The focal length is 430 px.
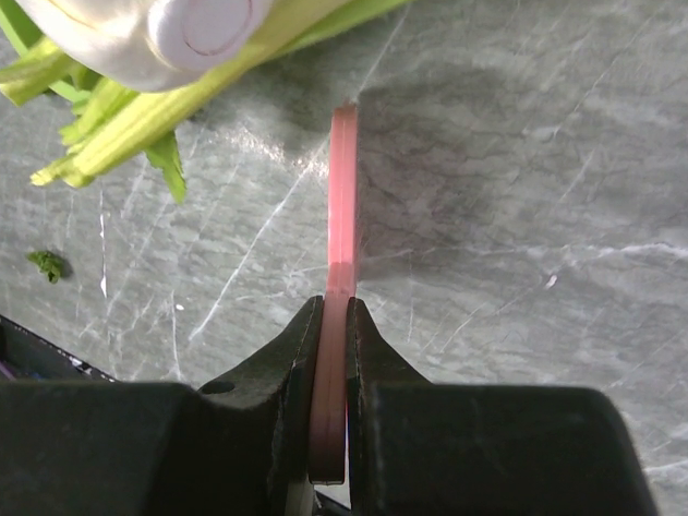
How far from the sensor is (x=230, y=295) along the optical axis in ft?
1.125

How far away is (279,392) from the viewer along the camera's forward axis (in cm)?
6.9

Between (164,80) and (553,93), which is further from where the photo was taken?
(553,93)

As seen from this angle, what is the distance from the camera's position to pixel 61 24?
100mm

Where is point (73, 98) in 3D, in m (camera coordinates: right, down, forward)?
(-0.138, -0.081, 0.218)

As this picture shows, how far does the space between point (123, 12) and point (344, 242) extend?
0.090 m

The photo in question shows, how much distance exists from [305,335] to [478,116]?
17.4 cm

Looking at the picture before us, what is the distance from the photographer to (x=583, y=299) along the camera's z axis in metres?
0.241

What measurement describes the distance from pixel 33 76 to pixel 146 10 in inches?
4.31

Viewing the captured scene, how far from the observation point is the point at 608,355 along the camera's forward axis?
0.248 metres

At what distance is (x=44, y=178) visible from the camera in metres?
0.189

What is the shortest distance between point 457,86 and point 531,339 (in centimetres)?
15.7

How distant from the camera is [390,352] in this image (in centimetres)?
9.2

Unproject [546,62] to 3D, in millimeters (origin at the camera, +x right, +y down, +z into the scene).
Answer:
(99, -95, 204)

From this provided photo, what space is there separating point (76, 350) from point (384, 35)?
443mm

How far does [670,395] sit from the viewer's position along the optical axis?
24.4 centimetres

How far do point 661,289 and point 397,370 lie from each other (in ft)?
0.701

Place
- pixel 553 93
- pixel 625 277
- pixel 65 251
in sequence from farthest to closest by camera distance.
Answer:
pixel 65 251 > pixel 625 277 > pixel 553 93

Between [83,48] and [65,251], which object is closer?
[83,48]

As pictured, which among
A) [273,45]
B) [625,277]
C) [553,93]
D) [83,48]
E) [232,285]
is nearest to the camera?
[83,48]

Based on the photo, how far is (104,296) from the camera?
40.6cm

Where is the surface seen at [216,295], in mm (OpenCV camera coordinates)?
(-103, 30, 349)

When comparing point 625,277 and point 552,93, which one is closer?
point 552,93
